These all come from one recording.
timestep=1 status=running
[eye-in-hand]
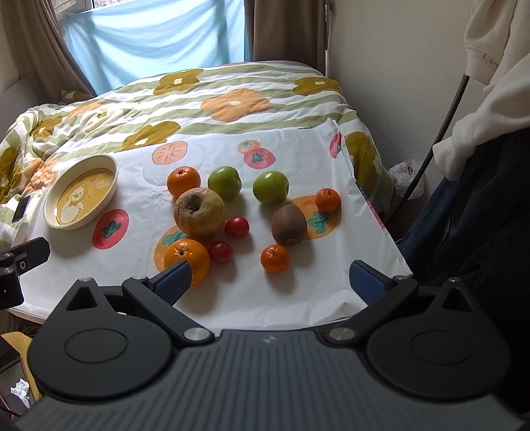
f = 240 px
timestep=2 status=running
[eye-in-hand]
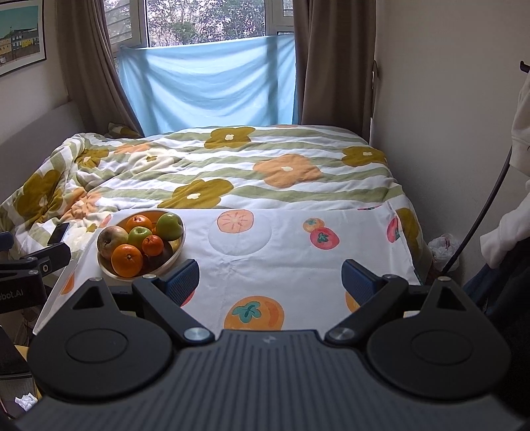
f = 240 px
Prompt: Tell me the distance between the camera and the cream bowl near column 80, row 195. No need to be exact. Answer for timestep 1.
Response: About 41 centimetres

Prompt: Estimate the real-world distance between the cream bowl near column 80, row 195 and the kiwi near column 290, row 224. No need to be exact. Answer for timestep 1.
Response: About 43 centimetres

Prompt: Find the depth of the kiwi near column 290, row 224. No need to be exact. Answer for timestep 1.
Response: About 33 centimetres

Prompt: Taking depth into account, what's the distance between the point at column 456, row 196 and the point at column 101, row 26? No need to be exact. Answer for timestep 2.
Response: About 224 centimetres

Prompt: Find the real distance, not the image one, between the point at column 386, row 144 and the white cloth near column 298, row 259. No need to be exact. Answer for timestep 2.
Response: About 118 centimetres

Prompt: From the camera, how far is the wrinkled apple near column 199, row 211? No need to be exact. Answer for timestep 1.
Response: About 32 centimetres

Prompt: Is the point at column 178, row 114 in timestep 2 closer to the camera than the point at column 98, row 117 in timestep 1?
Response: Nope

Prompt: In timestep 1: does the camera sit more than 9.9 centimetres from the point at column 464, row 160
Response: Yep

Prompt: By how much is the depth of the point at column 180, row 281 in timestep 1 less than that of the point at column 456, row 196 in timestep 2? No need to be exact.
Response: 64 centimetres

